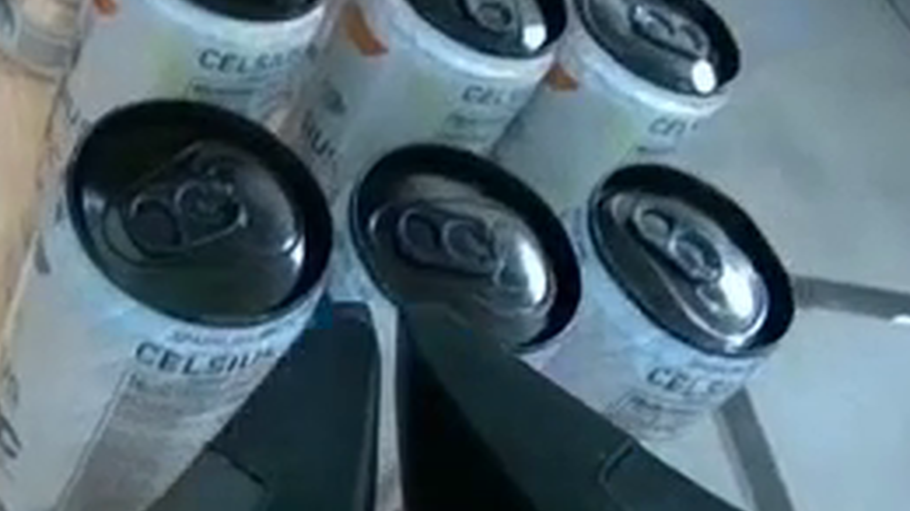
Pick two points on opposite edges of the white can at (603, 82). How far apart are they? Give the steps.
True span ≈ 4.4 cm
Edge pixels: (561, 45), (677, 147)
Span in the image = √((677 - 561)² + (147 - 45)²) = 154 px
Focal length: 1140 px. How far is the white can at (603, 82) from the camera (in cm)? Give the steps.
Distance from the camera = focal length × true span / span in the image = 1140 × 4.4 / 154 = 32.6 cm
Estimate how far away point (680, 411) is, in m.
0.258
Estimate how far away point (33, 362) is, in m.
0.233
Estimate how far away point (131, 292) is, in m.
0.205
